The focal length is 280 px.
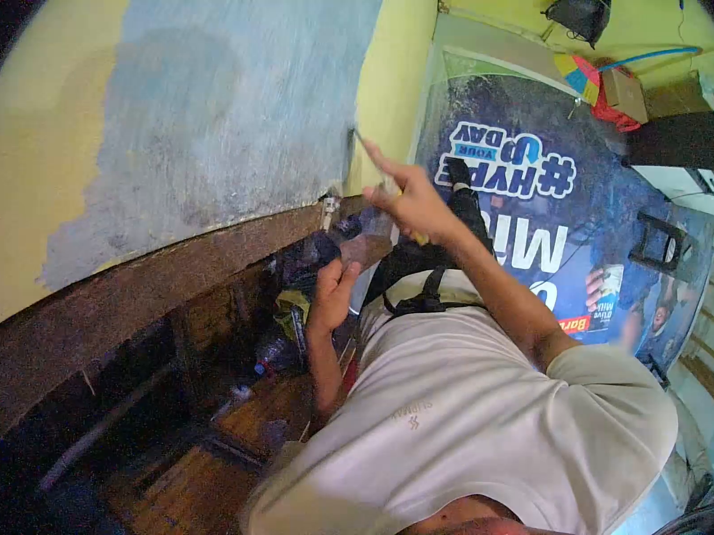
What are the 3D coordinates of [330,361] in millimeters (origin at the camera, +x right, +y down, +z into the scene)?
(-41, 144, 405)

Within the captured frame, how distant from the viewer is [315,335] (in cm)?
39.7

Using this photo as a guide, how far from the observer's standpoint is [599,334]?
4.597ft

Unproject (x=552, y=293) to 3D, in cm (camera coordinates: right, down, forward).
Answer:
(123.3, 16.9, 140.8)

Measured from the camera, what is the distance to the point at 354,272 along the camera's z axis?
16.08 inches

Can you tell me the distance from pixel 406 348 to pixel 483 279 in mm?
140

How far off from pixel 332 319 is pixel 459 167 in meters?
1.25

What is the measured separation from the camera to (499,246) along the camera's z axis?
1.41m

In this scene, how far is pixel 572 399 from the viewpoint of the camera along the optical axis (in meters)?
0.15

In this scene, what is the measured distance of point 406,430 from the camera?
206 mm

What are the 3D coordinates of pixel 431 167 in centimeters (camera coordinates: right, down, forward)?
(39.6, -53.7, 135.8)

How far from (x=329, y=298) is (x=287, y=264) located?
1.35 meters

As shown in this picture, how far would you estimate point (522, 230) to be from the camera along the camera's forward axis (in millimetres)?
1334

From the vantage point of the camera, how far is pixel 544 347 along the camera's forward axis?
330mm

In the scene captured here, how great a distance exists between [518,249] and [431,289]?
4.080ft

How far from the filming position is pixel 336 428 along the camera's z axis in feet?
0.81

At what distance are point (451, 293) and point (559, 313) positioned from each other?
1.54m
